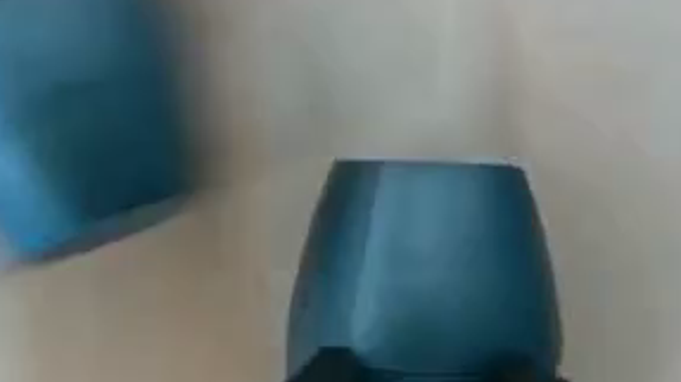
[request] which is deeper the grey oval bottle at [421, 290] or the spot at pixel [653, 376]
[reply] The spot at pixel [653, 376].
[request] Tell which is farther away: the spot at pixel [444, 264] or the spot at pixel [679, 340].
[reply] The spot at pixel [679, 340].
[request] Between the spot at pixel [247, 243] and the grey oval bottle at [421, 290], what's the distance, in cm?
[reply] 5.1 cm.
[request] Say which is nearer to the lens: the spot at pixel [247, 243] or the spot at pixel [84, 183].
[reply] The spot at pixel [84, 183].
